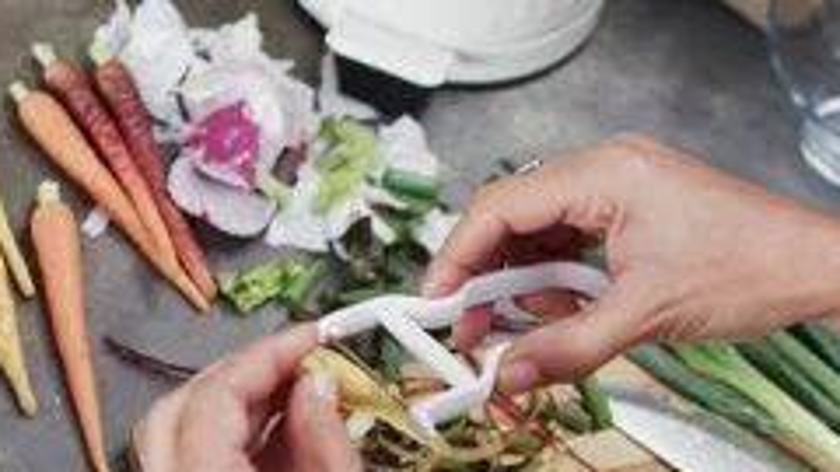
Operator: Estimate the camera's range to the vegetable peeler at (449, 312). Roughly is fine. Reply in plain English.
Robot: The camera depth at the vegetable peeler at (449, 312) is 109 cm.
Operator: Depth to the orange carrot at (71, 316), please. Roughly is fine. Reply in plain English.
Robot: The estimated depth of the orange carrot at (71, 316) from the camera is 125 cm.
